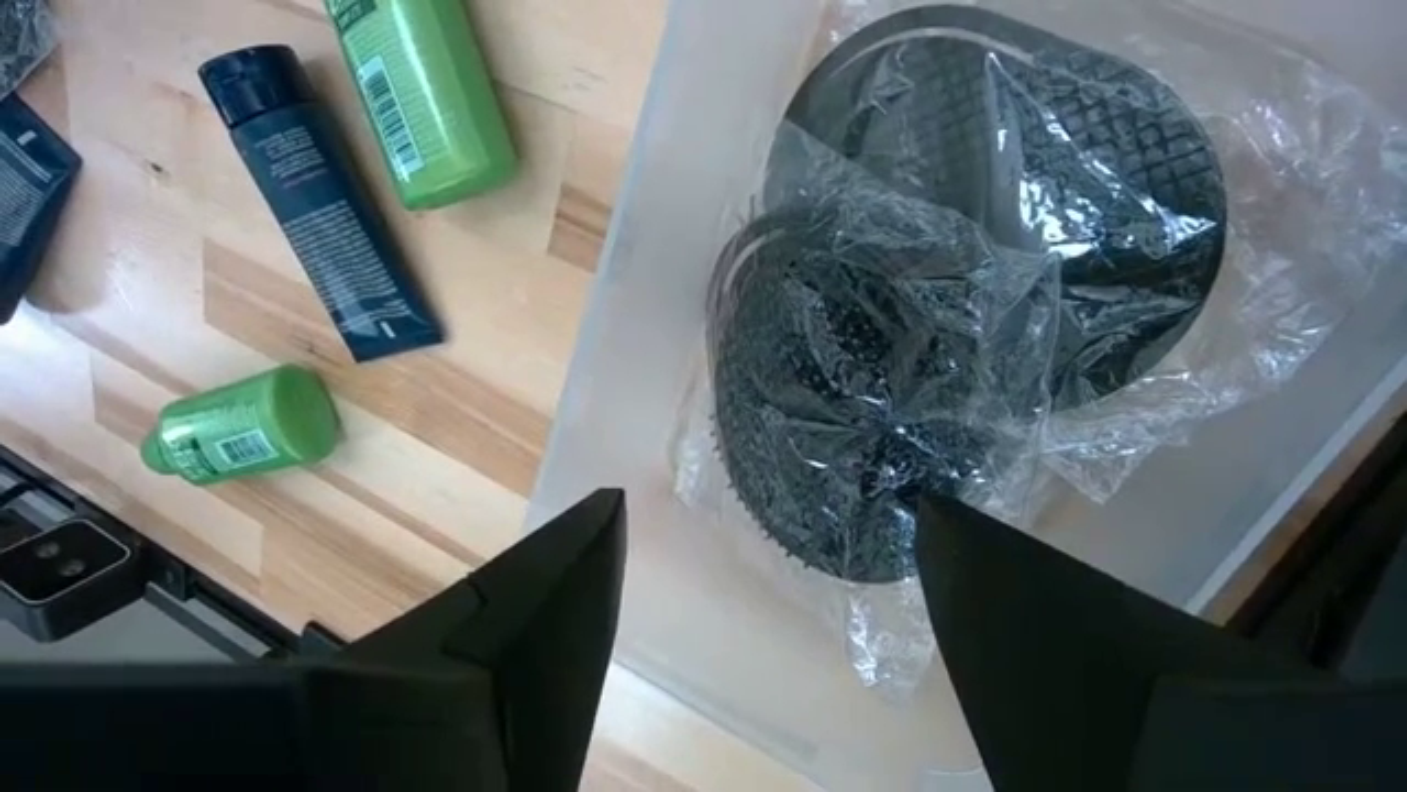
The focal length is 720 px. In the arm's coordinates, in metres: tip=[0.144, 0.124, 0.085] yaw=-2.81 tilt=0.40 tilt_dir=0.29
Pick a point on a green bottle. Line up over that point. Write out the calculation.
Green bottle: at (256, 427)
Where the gripper would land: (837, 437)
Error right in the picture ≈ -0.225 m
Error up in the picture ≈ -0.045 m
Picture right, in the arm's axes = (cos(yaw), sin(yaw)) = (cos(-2.81), sin(-2.81)) = (-0.946, -0.326)
Picture up, in the arm's axes = (-sin(yaw), cos(yaw)) = (0.326, -0.946)
Move = error right * picture right + error up * picture up = -0.225 * (-0.946, -0.326) + (-0.045) * (0.326, -0.946) = (0.198, 0.116) m
Target = tip + move = (0.144, 0.124) + (0.198, 0.116) = (0.342, 0.240) m
Distance to move = sqrt(0.198^2 + 0.116^2) = 0.229 m
Lined up already (within 0.02 m)? 0.229 >= 0.02, so no
